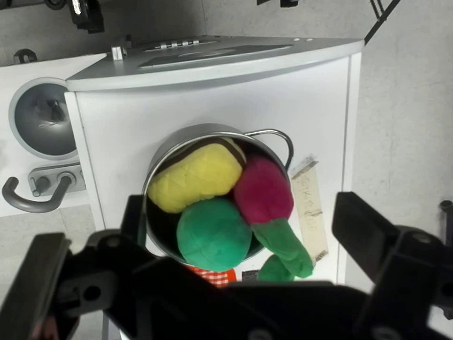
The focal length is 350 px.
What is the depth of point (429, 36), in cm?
107.4
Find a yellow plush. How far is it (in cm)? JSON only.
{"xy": [199, 175], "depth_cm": 26.6}
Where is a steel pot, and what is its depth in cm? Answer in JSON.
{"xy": [161, 221], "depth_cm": 30.0}
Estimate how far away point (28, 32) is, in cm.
101.8
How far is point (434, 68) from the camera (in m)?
1.109
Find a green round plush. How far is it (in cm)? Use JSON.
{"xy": [213, 230], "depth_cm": 26.3}
